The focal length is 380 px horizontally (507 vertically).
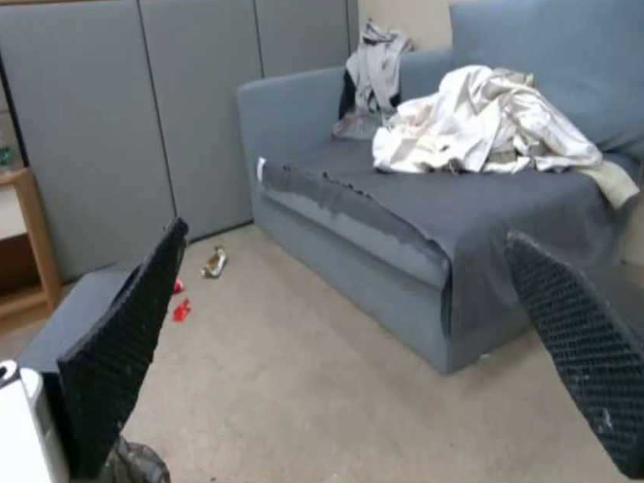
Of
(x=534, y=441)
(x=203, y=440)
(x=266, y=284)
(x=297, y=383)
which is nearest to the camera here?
(x=534, y=441)

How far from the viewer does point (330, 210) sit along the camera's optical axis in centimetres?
112.8

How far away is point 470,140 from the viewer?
1031 mm

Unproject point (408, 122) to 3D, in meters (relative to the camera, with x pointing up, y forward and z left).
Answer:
(0.303, 1.282, -0.292)

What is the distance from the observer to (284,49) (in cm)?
185.9

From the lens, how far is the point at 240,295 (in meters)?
1.324

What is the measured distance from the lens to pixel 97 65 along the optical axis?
1524mm

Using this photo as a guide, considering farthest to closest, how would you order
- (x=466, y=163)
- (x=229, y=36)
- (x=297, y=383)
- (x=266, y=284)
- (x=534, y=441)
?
(x=229, y=36), (x=266, y=284), (x=466, y=163), (x=297, y=383), (x=534, y=441)

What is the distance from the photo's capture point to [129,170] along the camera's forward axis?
1652 millimetres

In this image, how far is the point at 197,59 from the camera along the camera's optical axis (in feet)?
5.541

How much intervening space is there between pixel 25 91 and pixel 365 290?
4.716 feet

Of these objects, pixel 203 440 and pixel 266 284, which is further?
pixel 266 284

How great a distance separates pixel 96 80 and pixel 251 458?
139.4cm

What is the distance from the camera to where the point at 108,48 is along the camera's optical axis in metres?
1.534

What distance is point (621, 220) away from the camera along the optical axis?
971mm

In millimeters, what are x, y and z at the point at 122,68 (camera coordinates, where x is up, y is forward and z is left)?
(547, 1566, 843)

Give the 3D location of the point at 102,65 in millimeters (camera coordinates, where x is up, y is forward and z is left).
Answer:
(544, 1532, 910)

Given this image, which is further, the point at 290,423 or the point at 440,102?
the point at 440,102

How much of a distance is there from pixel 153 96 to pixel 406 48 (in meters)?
1.113

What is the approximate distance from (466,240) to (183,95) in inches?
55.53

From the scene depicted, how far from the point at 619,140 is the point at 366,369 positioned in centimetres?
80.1

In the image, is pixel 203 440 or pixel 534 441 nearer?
pixel 534 441

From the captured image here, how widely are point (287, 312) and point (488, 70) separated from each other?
79.6 cm
